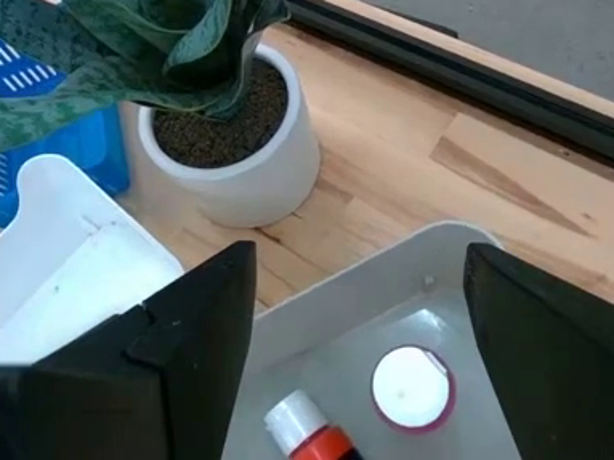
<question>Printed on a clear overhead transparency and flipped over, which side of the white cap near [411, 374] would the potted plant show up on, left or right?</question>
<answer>right</answer>
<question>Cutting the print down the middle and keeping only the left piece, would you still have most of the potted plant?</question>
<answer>yes</answer>
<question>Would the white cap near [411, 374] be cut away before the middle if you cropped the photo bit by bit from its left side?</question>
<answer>no</answer>
